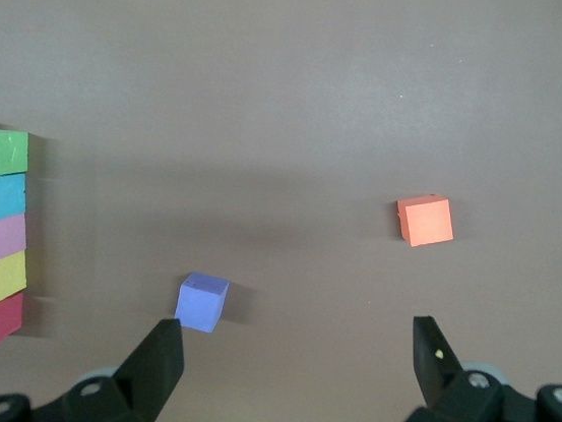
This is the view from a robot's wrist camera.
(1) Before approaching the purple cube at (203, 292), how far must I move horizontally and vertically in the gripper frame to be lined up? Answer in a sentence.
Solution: Move 161 mm left and 150 mm down.
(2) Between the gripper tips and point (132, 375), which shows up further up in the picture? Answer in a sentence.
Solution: In the picture, the gripper tips appear further up.
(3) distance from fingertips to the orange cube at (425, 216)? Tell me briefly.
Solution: 417 mm from the fingertips.
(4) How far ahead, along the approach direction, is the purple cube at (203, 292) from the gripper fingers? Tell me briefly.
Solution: About 391 mm, forward only.
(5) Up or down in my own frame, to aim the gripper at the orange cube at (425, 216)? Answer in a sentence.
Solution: Shift down.
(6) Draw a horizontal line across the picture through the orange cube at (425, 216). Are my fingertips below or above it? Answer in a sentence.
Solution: In the picture, the fingertips are below the orange cube at (425, 216).
